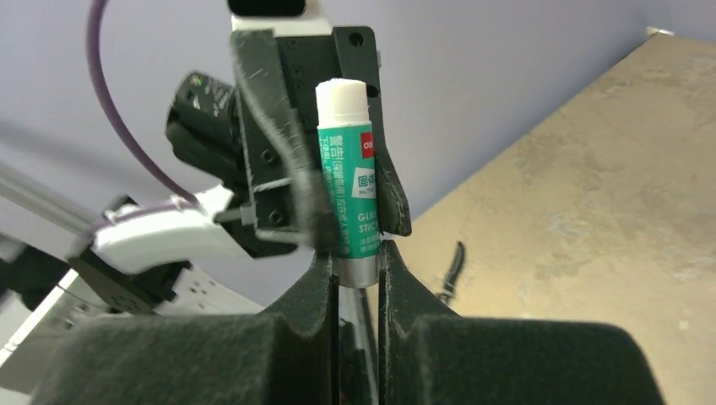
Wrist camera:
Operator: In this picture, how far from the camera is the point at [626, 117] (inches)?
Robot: Roughly 22.6 in.
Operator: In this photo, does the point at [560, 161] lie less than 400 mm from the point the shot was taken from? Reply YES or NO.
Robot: NO
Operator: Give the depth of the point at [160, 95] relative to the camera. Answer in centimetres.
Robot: 62.4 cm, roughly.
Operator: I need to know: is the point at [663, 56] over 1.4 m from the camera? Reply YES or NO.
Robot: NO
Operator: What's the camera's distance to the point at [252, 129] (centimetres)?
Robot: It's roughly 17.8 cm from the lens.
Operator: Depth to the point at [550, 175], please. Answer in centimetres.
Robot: Approximately 60.7 cm.
